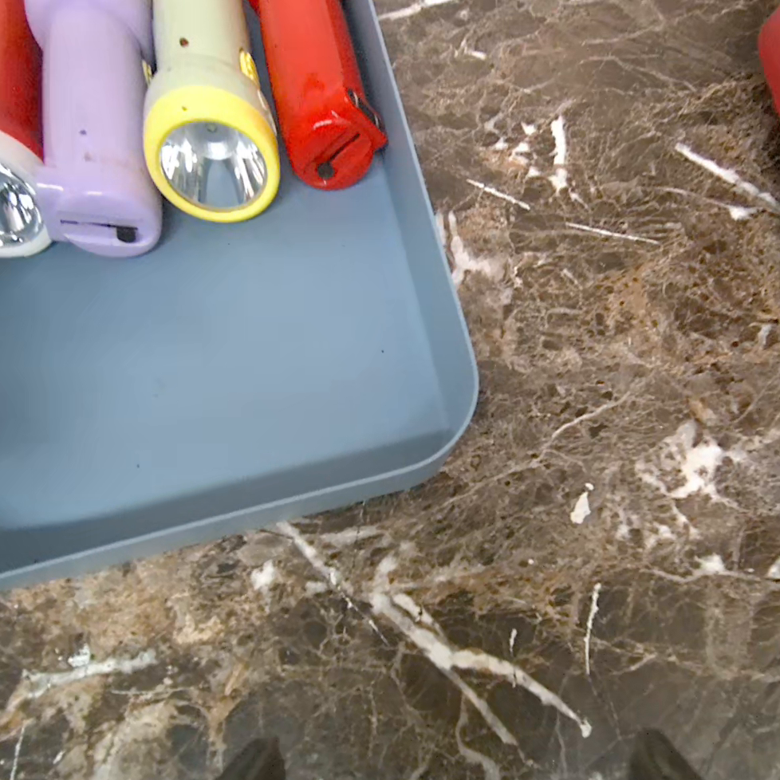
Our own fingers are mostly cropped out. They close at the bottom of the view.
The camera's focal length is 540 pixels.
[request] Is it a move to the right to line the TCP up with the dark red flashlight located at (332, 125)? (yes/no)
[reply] No.
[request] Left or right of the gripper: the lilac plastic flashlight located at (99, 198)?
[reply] Left.
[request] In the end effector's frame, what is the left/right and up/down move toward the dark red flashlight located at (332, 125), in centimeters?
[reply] Left: 4.8 cm, up: 10.3 cm.
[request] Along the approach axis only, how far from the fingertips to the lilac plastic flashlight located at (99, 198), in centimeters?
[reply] 13.7 cm.
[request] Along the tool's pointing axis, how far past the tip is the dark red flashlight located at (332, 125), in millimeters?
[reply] 168 mm.
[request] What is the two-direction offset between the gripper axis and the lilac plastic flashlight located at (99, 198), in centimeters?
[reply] Left: 12.4 cm, up: 8.1 cm.
